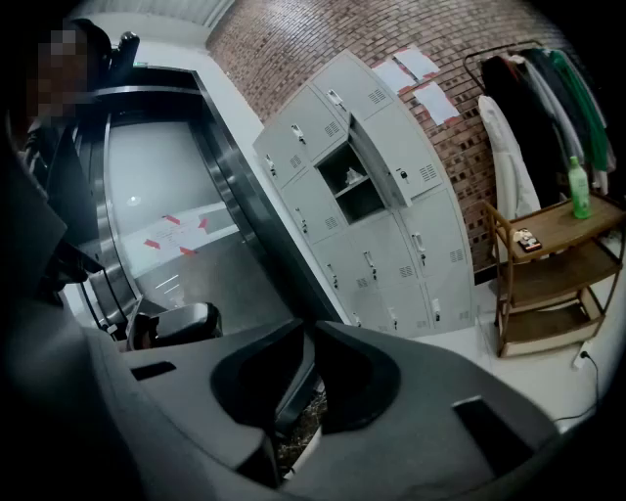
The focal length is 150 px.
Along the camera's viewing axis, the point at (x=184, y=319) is 4.6 in out.
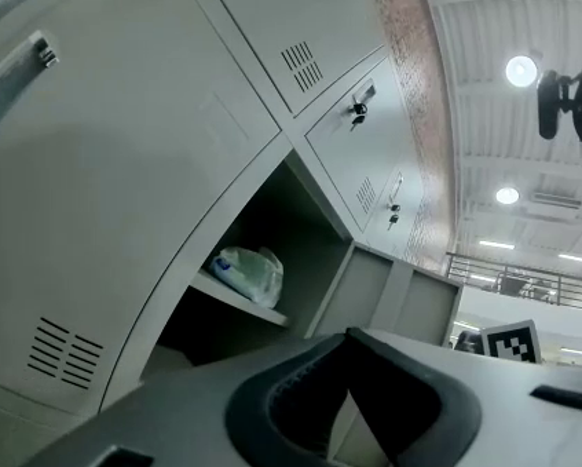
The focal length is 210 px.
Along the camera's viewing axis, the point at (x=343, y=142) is 14.1 in out.
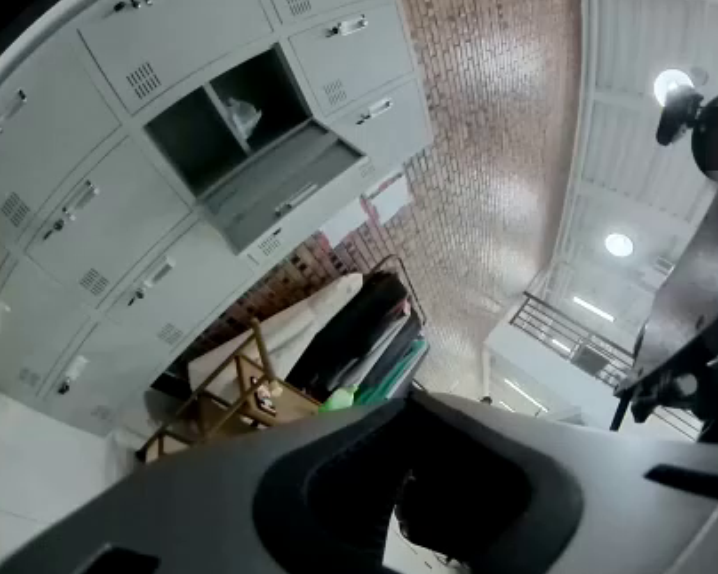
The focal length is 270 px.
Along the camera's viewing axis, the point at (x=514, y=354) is 158.4 in out.
